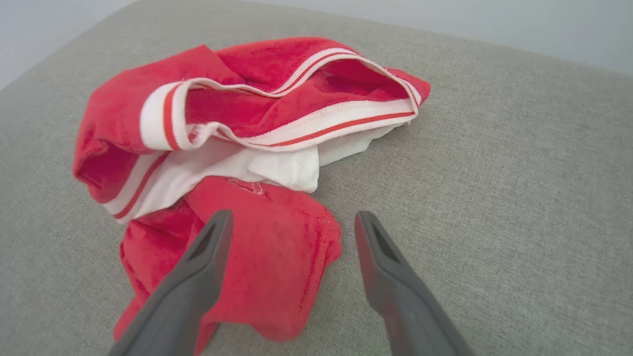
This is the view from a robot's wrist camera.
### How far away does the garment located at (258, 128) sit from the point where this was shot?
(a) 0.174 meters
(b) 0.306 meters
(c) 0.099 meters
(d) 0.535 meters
a

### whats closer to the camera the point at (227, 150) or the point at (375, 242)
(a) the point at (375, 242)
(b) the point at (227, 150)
a

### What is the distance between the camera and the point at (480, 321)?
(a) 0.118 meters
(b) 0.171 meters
b

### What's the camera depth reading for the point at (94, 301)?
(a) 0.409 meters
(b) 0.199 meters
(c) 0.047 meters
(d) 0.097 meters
b

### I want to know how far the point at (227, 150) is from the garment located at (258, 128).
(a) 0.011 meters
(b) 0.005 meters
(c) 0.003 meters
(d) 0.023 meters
d

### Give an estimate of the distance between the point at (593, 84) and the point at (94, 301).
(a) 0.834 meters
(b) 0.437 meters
b

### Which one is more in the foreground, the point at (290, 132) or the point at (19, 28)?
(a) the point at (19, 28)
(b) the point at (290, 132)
b

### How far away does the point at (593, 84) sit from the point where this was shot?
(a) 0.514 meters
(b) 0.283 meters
b

